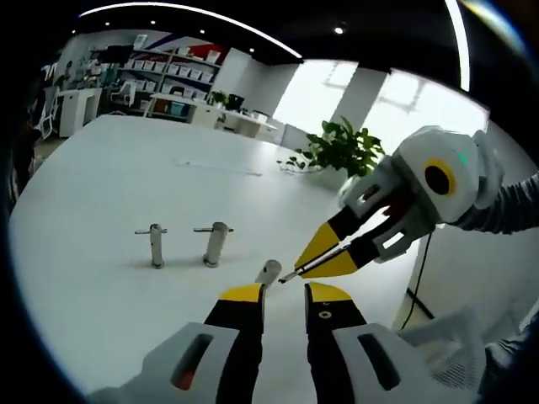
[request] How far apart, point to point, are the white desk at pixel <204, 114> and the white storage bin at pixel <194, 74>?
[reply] Around 258.1 centimeters, point to point.
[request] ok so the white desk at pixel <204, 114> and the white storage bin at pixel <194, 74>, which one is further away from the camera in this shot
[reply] The white storage bin is further away.
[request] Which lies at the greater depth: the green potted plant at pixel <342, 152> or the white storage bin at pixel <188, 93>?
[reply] The white storage bin lies farther out.
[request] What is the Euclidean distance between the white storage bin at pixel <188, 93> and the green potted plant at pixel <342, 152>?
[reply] They're about 479.8 centimeters apart.
